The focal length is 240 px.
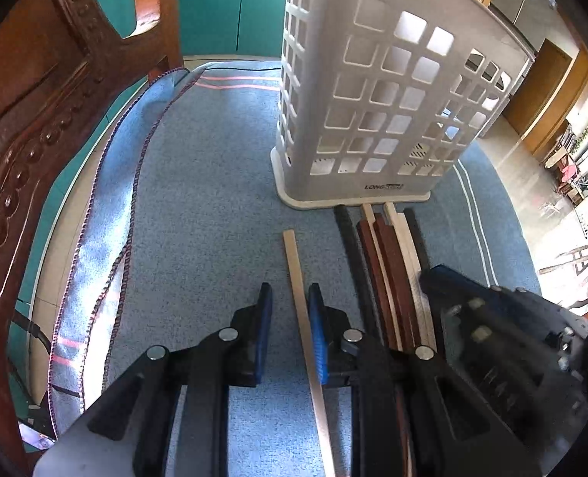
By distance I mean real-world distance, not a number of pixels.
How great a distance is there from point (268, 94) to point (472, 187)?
0.759 ft

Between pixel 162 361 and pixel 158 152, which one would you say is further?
pixel 158 152

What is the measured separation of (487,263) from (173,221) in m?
0.250

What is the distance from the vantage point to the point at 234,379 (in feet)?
0.227

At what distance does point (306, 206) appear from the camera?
156mm

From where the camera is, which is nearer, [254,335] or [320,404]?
[254,335]

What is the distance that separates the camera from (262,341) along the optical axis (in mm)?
85

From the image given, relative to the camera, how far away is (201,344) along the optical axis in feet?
0.245

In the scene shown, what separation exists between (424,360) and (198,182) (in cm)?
16.6

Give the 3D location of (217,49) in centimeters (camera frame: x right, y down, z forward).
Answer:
(-42.9, -107.6, 98.0)

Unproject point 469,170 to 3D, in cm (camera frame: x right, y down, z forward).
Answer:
(19.7, -7.5, 20.5)

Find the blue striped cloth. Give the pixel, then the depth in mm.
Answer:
(206, 216), 147 mm

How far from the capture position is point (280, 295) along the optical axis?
5.22 inches

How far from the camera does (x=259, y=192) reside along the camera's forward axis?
160 millimetres

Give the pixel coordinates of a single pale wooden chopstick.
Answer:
[294, 262]

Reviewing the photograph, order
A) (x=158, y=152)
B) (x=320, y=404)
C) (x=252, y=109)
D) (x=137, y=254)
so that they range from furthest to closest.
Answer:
(x=252, y=109) → (x=158, y=152) → (x=137, y=254) → (x=320, y=404)

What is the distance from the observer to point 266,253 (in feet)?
0.468

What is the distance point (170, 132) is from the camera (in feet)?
0.562

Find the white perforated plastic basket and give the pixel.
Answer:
(375, 101)

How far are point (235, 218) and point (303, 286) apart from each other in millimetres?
61
